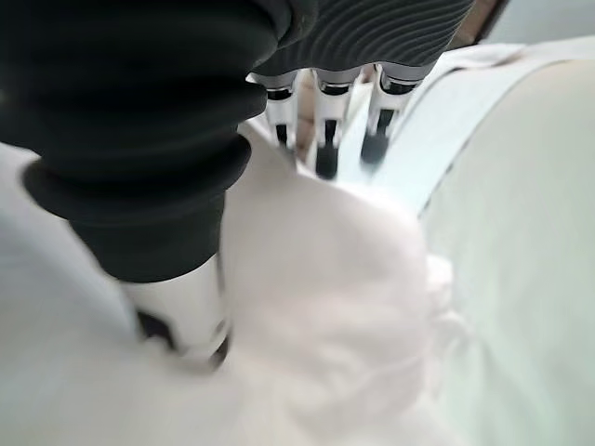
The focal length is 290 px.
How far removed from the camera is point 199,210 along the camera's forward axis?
7.0 centimetres

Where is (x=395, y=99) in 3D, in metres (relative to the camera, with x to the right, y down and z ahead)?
(0.056, -0.069, 0.148)

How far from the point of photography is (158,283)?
9.9cm

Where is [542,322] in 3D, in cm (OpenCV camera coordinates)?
(29.6, 10.0, 33.6)

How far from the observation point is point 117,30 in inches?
1.60

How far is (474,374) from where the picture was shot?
389mm

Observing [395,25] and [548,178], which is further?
[548,178]

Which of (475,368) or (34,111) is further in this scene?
(475,368)

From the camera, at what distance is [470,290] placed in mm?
431

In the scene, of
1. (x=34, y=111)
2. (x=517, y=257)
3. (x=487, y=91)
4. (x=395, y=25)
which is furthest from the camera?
(x=487, y=91)

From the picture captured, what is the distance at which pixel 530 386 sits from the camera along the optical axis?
0.33m

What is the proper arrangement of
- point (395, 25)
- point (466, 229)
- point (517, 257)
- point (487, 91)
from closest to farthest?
1. point (395, 25)
2. point (517, 257)
3. point (466, 229)
4. point (487, 91)

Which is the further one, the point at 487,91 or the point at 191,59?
the point at 487,91

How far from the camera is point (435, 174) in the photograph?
25.05 inches

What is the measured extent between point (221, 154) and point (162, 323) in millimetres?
107

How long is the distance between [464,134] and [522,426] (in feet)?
1.71

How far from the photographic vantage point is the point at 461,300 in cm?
44.2

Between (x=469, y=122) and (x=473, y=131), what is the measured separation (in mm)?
40

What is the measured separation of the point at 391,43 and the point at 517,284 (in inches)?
16.03

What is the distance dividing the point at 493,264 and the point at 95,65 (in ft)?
1.62

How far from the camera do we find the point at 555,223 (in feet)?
1.18

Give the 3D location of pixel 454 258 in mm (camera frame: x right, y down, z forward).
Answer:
(272, 36, 472)

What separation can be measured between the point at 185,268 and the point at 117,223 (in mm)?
35
